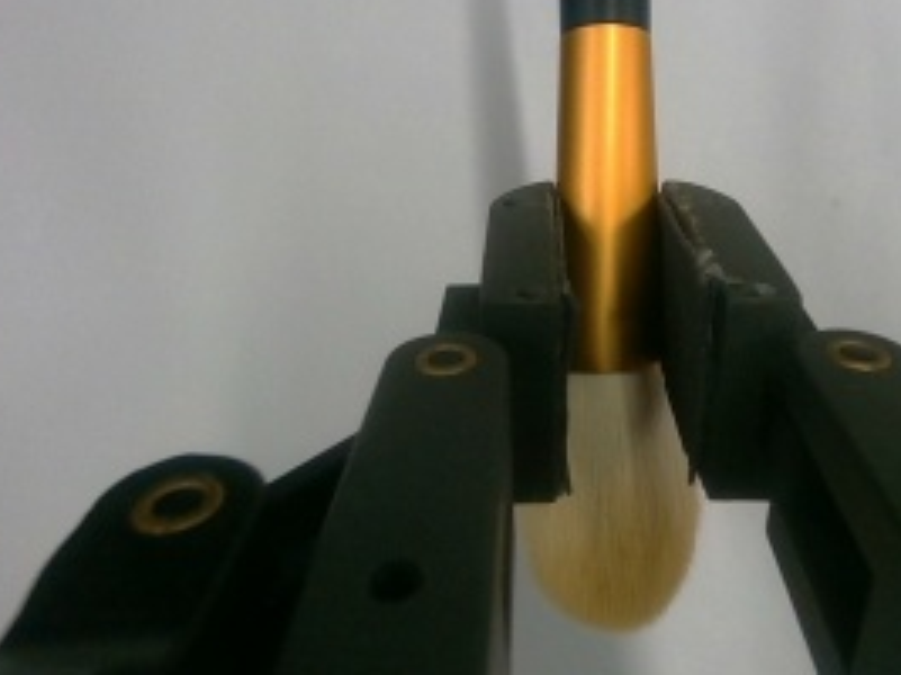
- Assuming x increases rightward, does the gold ferrule have a smaller x-coordinate than the image's centre pixel?
- no
- If the gold ferrule were dragged vertically to the bottom of the photo, would the bottom-right quarter contain it?
- yes
